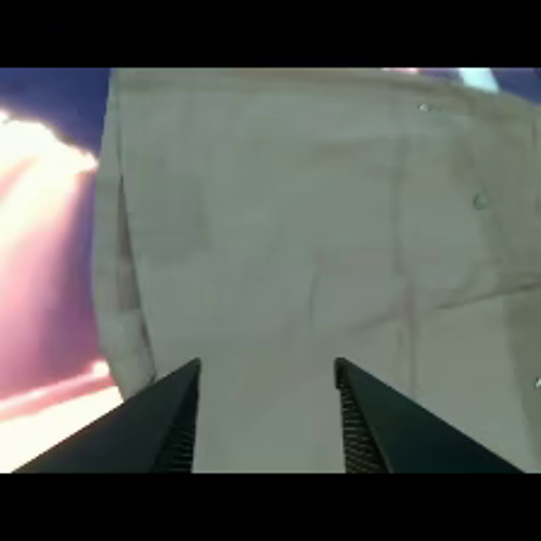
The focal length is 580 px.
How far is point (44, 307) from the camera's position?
1.248 feet

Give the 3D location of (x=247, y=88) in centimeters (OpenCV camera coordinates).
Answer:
(-0.4, -14.6, 44.0)

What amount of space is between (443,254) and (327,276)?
0.303ft

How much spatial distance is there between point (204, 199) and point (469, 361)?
222mm

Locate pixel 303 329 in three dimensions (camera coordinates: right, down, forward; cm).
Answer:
(3.5, 3.4, 40.1)

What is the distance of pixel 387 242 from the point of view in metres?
0.427

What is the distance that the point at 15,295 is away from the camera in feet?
1.242

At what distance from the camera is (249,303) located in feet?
1.310

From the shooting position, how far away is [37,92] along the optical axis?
417 millimetres

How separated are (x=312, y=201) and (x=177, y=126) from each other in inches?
4.45

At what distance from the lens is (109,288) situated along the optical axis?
1.275ft

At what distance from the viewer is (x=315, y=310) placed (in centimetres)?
40.6

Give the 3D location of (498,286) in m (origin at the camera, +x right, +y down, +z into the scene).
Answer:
(0.184, 0.005, 0.433)

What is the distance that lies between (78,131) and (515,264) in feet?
1.110

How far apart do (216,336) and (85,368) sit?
87 mm

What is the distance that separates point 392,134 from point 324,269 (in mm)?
126

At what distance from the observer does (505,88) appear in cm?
48.0

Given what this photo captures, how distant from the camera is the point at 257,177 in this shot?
1.395ft
